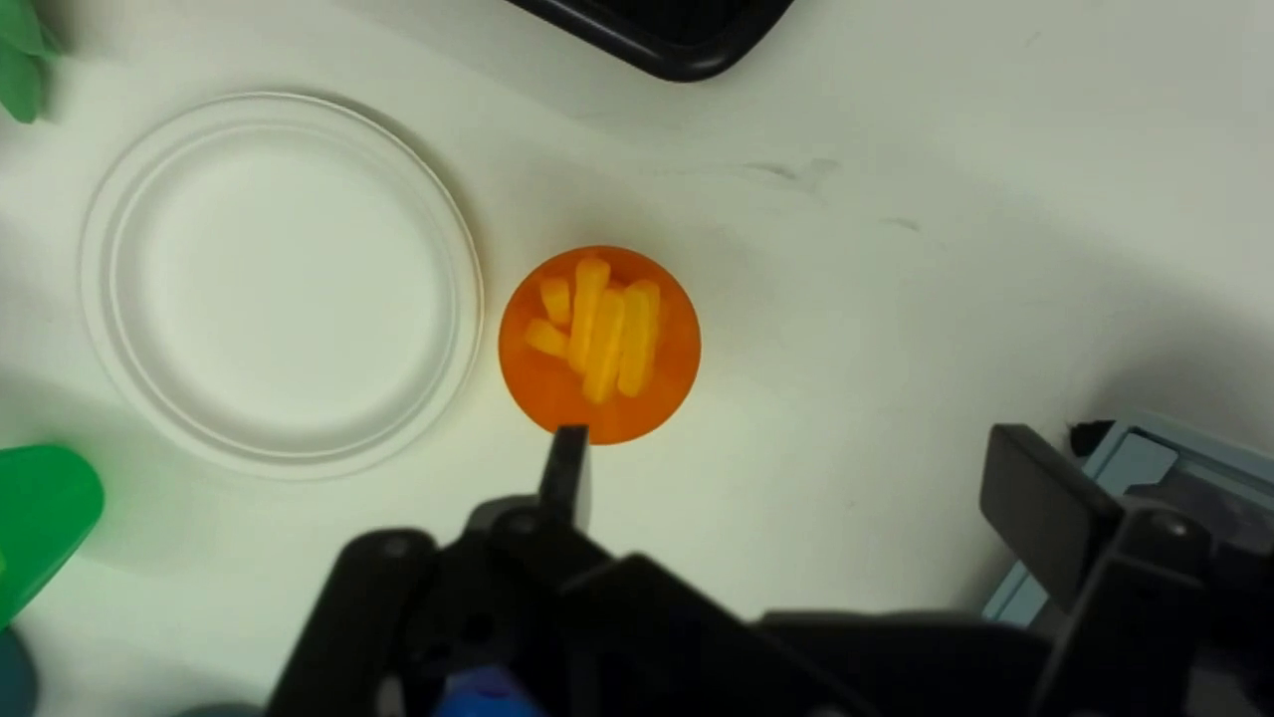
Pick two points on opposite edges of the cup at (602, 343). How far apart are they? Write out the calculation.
Physical span ≈ 8.4 cm
Opposite edges: (502, 316), (697, 370)
Span in the image = √((697 - 502)² + (370 - 316)²) = 202 px
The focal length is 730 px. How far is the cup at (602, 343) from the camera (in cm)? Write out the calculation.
Depth = focal length × physical span / span in the image = 730 × 8.4 / 202 = 30.4 cm
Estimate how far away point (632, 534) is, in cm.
38.9
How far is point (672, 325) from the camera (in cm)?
30.4
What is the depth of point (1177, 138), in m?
0.361
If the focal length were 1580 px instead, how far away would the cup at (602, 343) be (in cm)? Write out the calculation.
Depth = focal length × physical span / span in the image = 1580 × 8.4 / 202 = 65.7 cm
